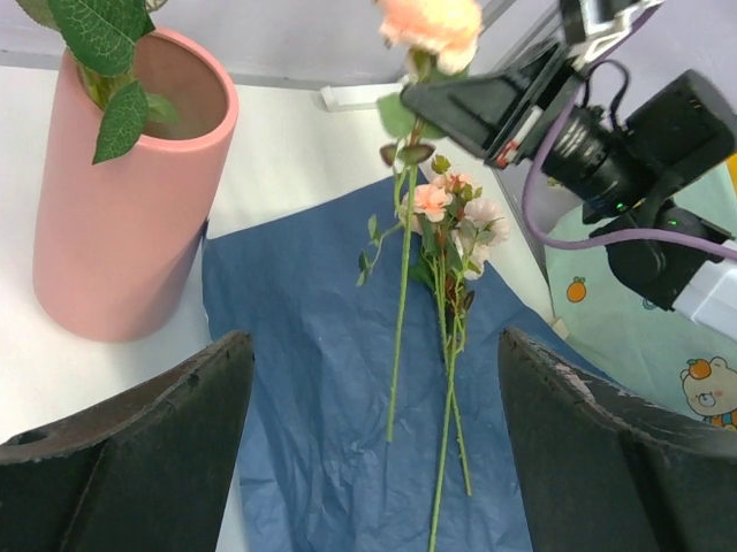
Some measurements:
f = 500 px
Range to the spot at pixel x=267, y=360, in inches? The spot at pixel x=267, y=360 sits about 18.6 inches away.
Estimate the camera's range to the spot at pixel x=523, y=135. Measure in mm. Roughly 369 millimeters.
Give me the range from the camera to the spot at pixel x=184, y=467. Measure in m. About 0.097 meters.
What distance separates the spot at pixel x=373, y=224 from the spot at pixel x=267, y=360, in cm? About 26.7 centimeters apart.
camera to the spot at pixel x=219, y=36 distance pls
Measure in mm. The camera is 617 millimeters from the spot at pixel x=219, y=36.
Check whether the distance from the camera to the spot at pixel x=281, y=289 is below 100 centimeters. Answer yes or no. Yes
